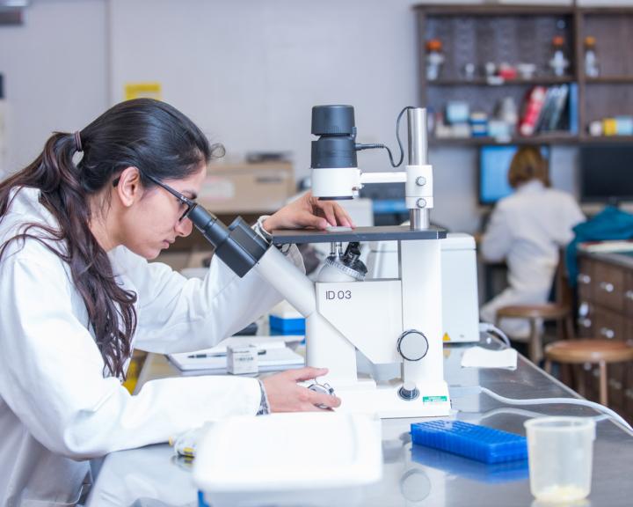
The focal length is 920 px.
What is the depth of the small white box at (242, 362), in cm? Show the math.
Edge pixels: (227, 360), (257, 360)
Real span ≈ 6.0 cm
Span in the image = 257 − 227 = 30 px
Depth = focal length × real span / span in the image = 920 × 6.0 / 30 = 184.0 cm
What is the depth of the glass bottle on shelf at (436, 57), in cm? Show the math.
Edge pixels: (435, 38), (435, 80)
Real span ≈ 24.0 cm
Span in the image = 80 − 38 = 42 px
Depth = focal length × real span / span in the image = 920 × 24.0 / 42 = 525.7 cm
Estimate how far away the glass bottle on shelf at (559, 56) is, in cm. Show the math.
Edge pixels: (559, 35), (559, 76)
Real span ≈ 24.4 cm
Span in the image = 76 − 35 = 41 px
Depth = focal length × real span / span in the image = 920 × 24.4 / 41 = 547.5 cm
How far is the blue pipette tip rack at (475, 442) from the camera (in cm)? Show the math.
Edge pixels: (410, 426), (527, 456)
Real span ≈ 16.4 cm
Span in the image = √((527 − 410)² + (456 − 426)²) = 121 px
Depth = focal length × real span / span in the image = 920 × 16.4 / 121 = 124.7 cm
